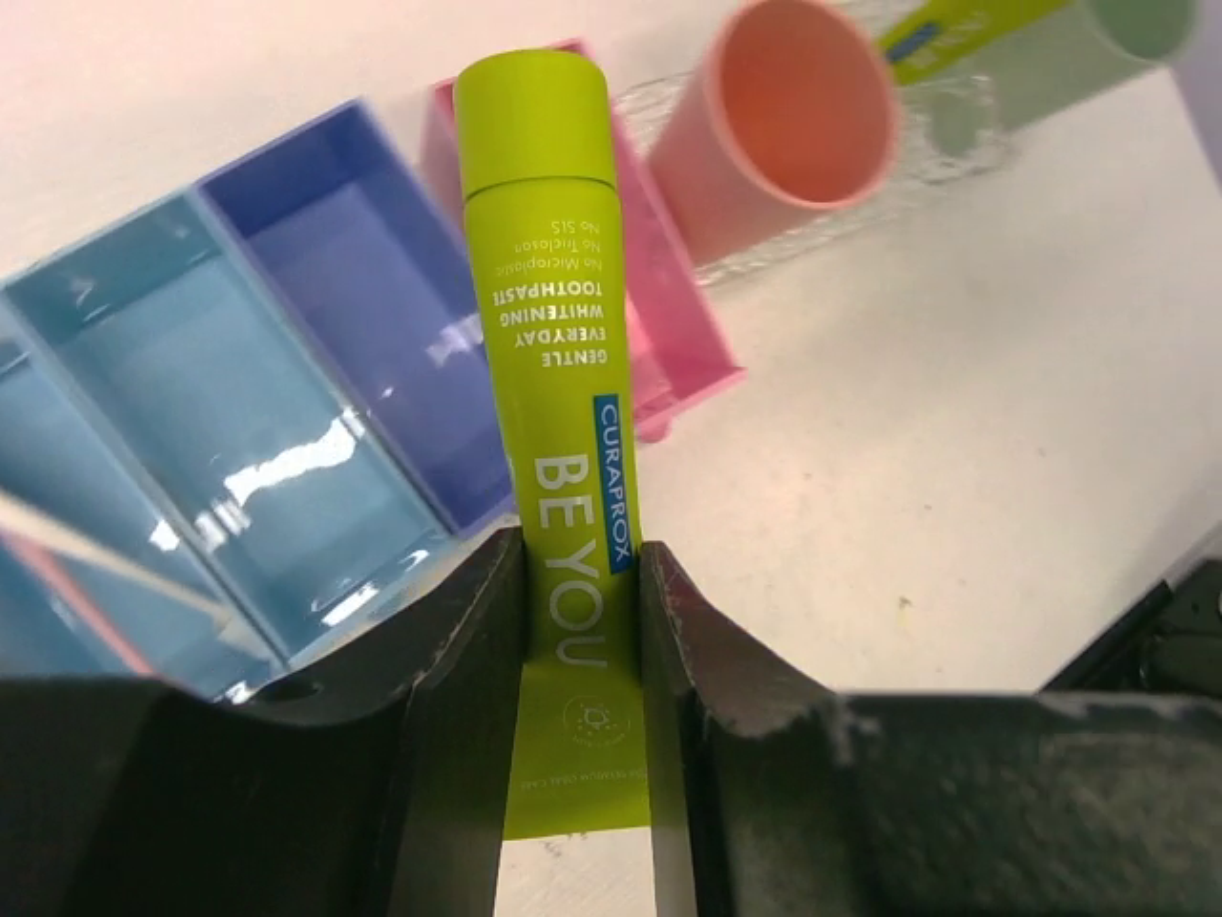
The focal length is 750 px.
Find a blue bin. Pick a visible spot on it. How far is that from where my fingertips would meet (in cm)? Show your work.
Where the fingertips would meet: at (581, 553), depth: about 14.9 cm
Blue bin: at (155, 323), depth: about 32.5 cm
Ahead = object depth - fingertip depth = 32.5 - 14.9 = 17.6 cm
Right of the fingertips: about -19.2 cm
Down from the fingertips: about -8.0 cm
Total distance = sqrt(ahead^2 + right^2 + down^2) = sqrt(17.6^2 + (-19.2)^2 + (-8.0)^2) = 27.2 cm
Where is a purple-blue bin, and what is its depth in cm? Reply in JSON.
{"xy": [363, 258], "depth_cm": 35.7}
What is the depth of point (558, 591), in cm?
13.4
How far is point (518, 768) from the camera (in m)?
0.14
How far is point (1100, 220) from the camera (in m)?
0.53
